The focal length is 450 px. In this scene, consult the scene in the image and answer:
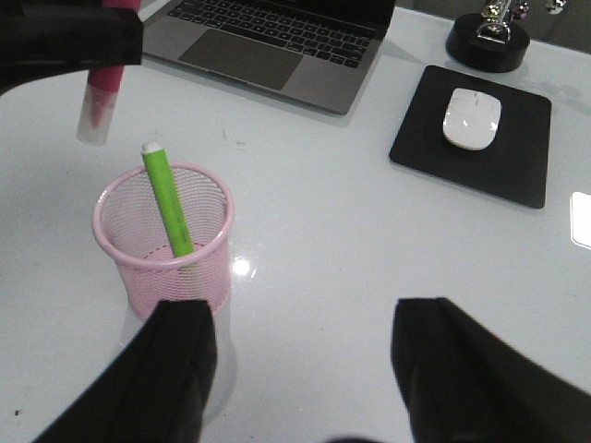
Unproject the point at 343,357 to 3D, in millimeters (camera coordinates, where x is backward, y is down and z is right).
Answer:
(-348, 112, 39)

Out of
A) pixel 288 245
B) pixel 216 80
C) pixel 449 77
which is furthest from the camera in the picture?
pixel 449 77

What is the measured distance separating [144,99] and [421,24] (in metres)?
0.427

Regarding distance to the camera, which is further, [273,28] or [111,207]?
[273,28]

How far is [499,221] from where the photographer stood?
1.472 ft

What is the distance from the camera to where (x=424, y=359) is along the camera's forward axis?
0.091 meters

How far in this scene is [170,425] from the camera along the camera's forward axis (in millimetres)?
75

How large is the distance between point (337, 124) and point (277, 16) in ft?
0.740

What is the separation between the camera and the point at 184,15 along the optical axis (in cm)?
62.9

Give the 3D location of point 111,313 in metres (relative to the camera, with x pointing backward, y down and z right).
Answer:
(-0.356, 0.080, -0.141)

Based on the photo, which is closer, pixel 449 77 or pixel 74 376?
pixel 74 376

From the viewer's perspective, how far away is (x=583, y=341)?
37.3 centimetres

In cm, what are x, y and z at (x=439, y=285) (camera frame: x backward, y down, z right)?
(-39.6, 6.5, 12.7)

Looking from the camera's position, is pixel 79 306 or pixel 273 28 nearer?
pixel 79 306

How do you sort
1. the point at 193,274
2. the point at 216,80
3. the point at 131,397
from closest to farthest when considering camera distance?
the point at 131,397 → the point at 193,274 → the point at 216,80

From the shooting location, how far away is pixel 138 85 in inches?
21.20

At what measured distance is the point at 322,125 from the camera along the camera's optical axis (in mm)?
520

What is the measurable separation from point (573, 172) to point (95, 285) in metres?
0.498

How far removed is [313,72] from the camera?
1.858ft

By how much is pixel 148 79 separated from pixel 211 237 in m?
0.275

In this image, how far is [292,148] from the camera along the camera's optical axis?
49.2 cm

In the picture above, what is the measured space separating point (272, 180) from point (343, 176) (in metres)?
0.074

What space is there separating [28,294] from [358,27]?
52.8cm
